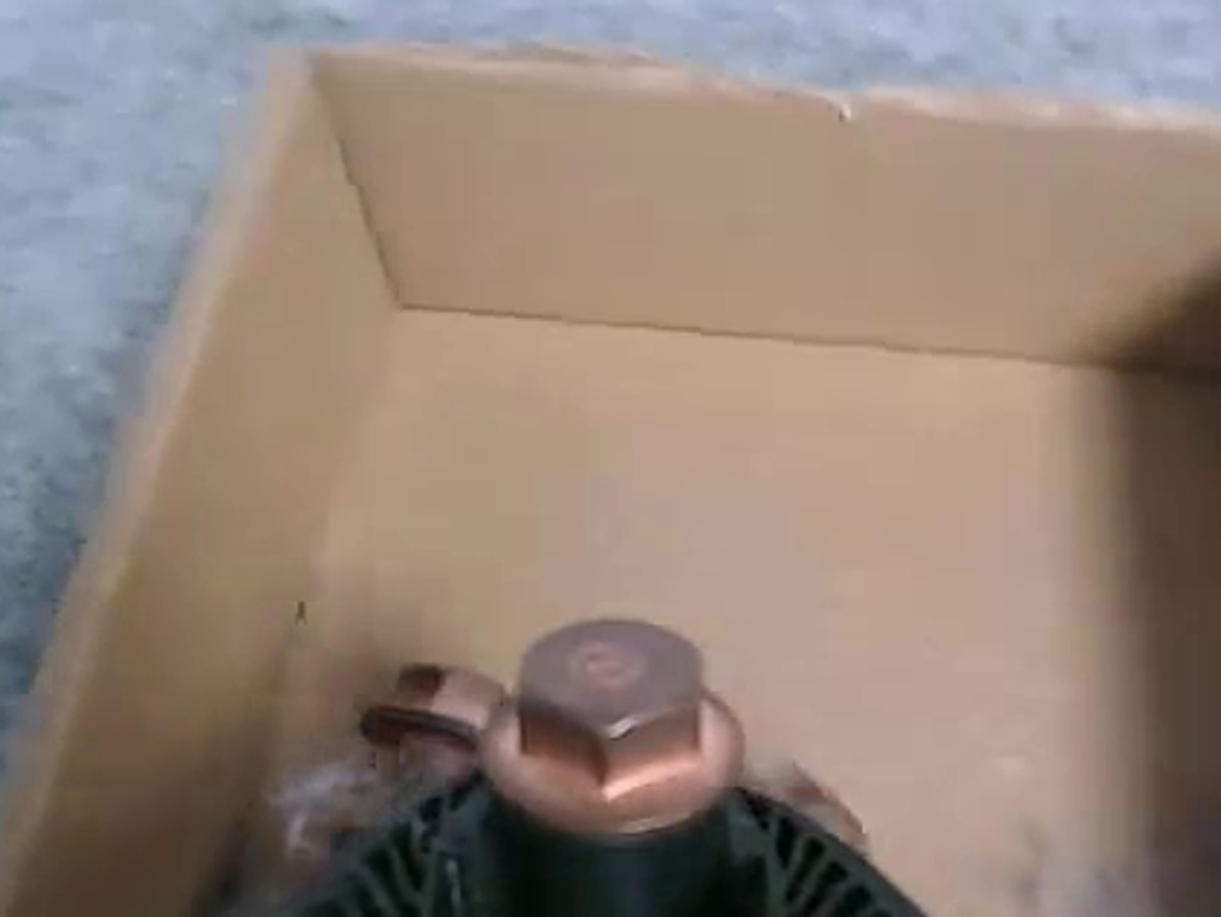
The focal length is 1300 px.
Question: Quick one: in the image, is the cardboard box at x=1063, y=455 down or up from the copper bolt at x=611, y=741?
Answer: Up.

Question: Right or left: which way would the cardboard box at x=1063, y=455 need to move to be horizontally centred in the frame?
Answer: Left.

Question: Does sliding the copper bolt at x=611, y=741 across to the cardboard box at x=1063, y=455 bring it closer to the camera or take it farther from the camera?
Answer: Farther.

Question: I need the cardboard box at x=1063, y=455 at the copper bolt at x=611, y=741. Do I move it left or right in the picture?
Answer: Left.

